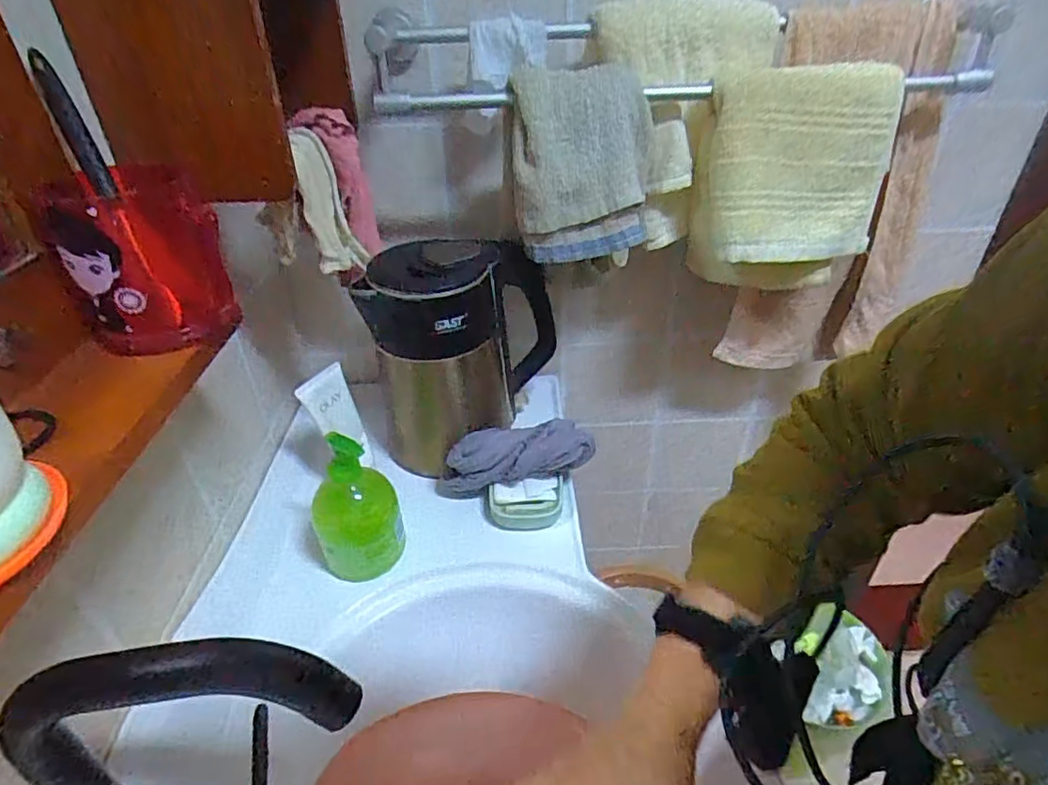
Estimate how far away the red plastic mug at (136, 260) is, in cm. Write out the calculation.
Endpoints: (112, 166), (160, 353)
Real span ≈ 12.5 cm
Span in pixels = √((160 - 112)² + (353 - 166)²) = 193 px
Focal length ≈ 580 px
Depth = focal length × real span / span in pixels = 580 × 12.5 / 193 = 37.6 cm
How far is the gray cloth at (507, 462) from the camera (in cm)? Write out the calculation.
Endpoints: (439, 480), (595, 445)
Real span ≈ 18.1 cm
Span in pixels = √((595 - 439)² + (480 - 445)²) = 160 px
Depth = focal length × real span / span in pixels = 580 × 18.1 / 160 = 65.6 cm
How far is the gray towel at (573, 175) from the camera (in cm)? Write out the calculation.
Endpoints: (581, 67), (581, 261)
Real span ≈ 19.1 cm
Span in pixels = 261 - 67 = 194 px
Depth = focal length × real span / span in pixels = 580 × 19.1 / 194 = 57.1 cm
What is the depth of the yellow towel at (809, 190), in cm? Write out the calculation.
Endpoints: (796, 66), (796, 288)
Real span ≈ 23.0 cm
Span in pixels = 288 - 66 = 222 px
Depth = focal length × real span / span in pixels = 580 × 23.0 / 222 = 60.1 cm
